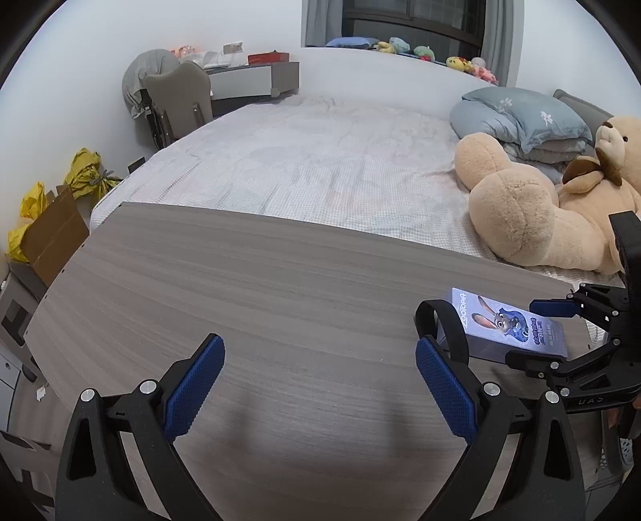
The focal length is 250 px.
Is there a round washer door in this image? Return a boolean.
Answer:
false
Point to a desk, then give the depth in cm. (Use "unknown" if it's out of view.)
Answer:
x=280, y=289, 22.0 centimeters
